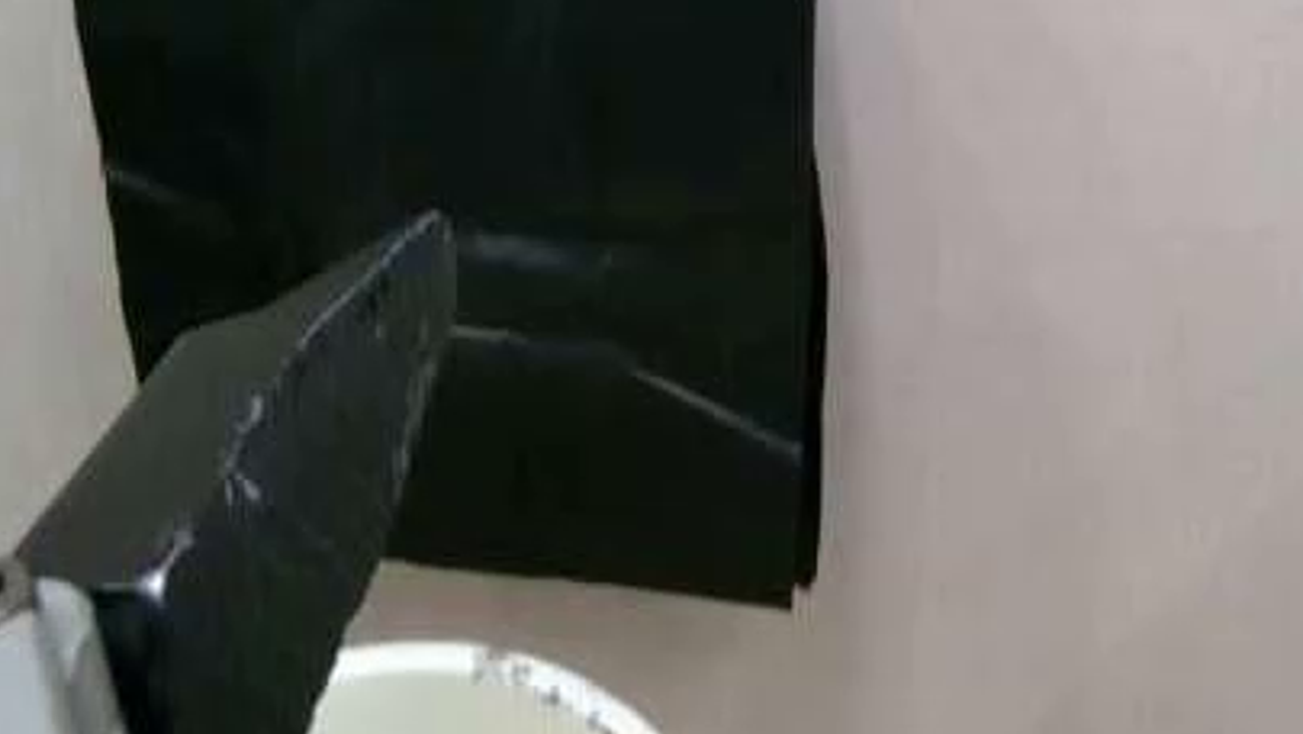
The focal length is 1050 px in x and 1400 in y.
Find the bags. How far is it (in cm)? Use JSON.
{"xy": [455, 94], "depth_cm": 42.7}
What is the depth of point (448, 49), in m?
0.424
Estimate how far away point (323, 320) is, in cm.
9.3
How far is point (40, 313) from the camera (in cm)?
54.7
